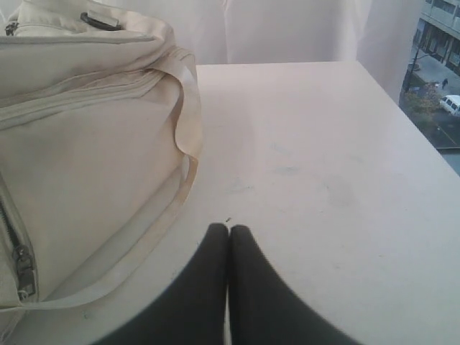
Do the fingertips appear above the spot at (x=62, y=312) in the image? yes
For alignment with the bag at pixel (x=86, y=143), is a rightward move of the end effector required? no
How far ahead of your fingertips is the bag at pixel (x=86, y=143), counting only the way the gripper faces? 0.134 m
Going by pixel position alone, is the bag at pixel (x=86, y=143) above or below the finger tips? above
